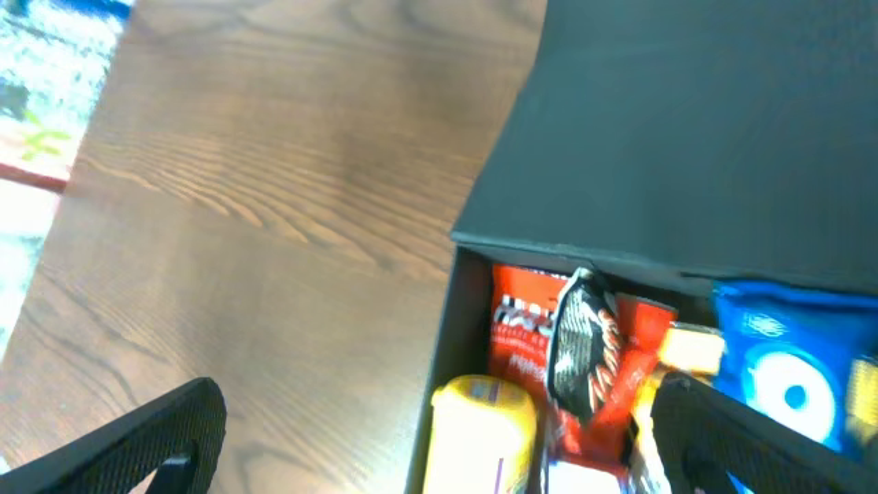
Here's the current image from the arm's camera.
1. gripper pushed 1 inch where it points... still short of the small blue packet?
Yes.
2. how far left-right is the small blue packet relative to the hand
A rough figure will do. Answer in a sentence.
Centering the tool tip on the small blue packet calls for a sideways translation of 6 inches right.
